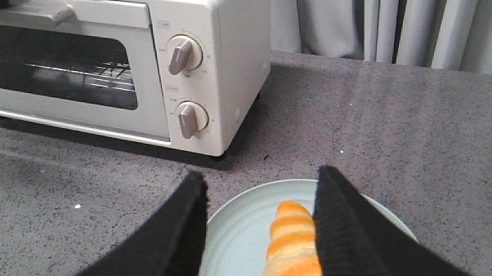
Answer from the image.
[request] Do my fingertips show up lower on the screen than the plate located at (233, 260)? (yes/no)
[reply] No.
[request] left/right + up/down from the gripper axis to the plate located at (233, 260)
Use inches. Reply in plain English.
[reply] It's 1.0 inches to the left and 7.7 inches down.
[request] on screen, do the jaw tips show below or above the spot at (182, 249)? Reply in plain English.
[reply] The jaw tips appear above the spot at (182, 249) in the picture.
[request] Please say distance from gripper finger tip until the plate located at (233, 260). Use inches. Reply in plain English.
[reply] I'd put it at 10.6 inches.
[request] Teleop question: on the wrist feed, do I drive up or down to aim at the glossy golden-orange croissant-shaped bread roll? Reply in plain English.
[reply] Down, toward the glossy golden-orange croissant-shaped bread roll.
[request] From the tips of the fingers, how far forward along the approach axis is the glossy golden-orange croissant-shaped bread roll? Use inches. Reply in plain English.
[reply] Approximately 5.5 inches.
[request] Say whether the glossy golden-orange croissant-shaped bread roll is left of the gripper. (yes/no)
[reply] no
